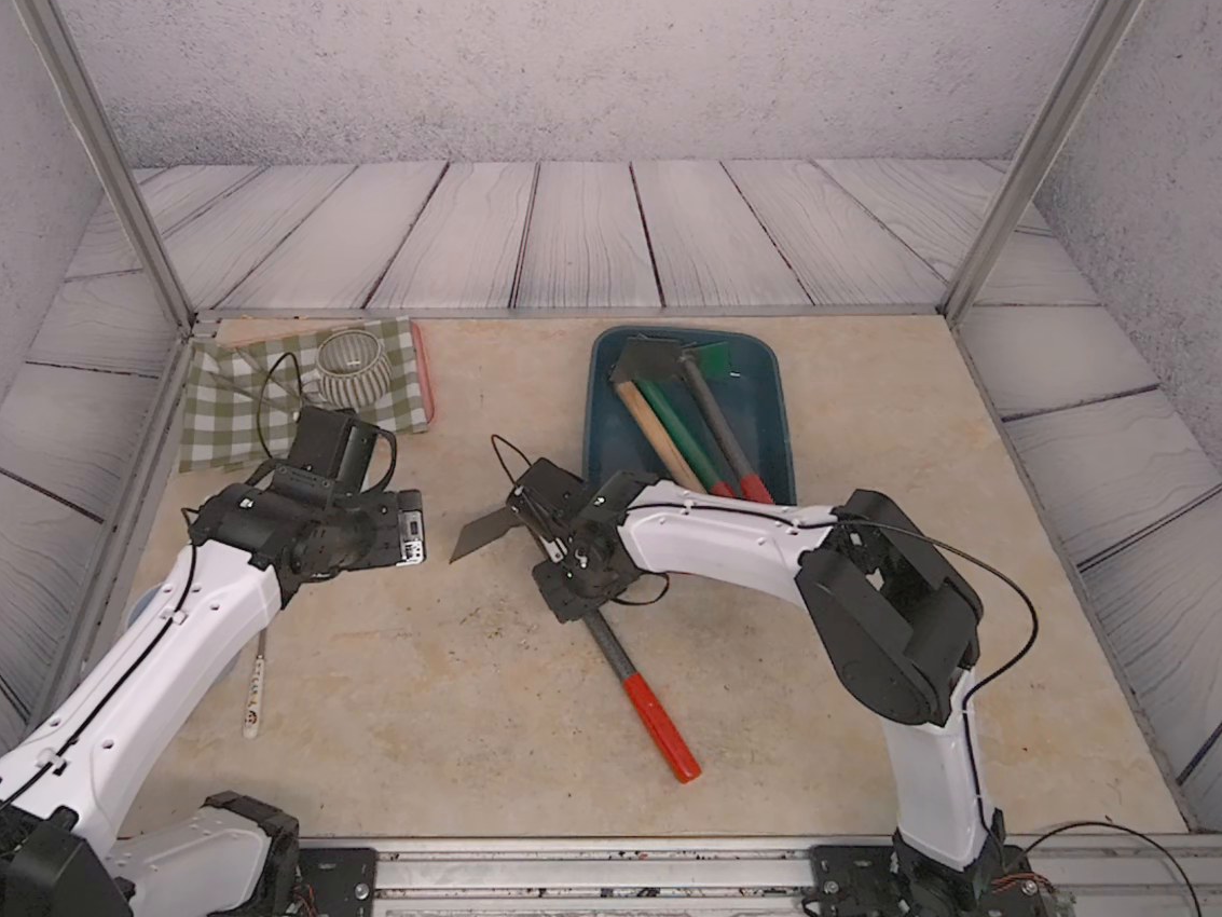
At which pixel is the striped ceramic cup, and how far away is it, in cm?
(354, 371), 106.2 cm
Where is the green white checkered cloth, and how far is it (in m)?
(244, 392), 1.126 m
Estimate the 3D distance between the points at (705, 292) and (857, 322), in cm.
23.1
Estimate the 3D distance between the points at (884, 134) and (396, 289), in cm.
71.2
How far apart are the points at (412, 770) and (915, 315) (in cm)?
96.7
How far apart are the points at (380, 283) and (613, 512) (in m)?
0.68
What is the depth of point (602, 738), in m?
0.84
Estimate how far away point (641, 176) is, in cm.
110.2
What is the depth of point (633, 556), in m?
0.68
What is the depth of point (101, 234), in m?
1.06
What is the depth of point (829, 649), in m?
0.53
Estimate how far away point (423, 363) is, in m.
1.17
